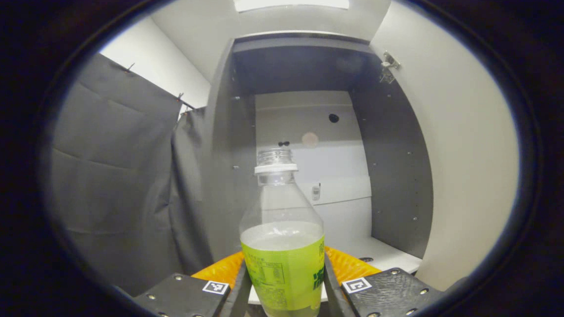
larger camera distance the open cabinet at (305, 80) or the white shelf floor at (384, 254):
The open cabinet.
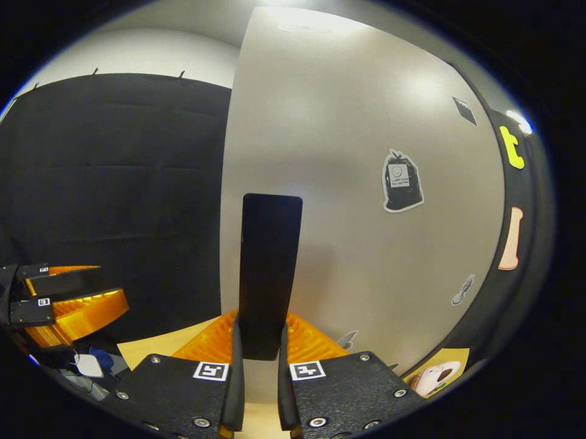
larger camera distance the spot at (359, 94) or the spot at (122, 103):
The spot at (122, 103).
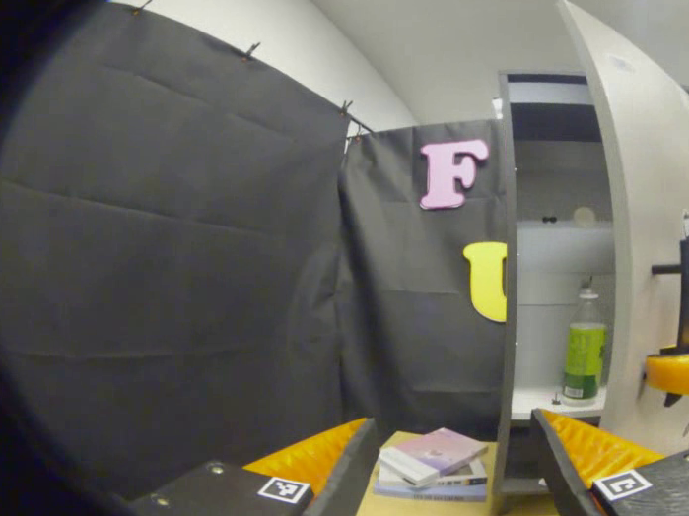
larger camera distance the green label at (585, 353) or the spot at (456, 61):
The spot at (456, 61).
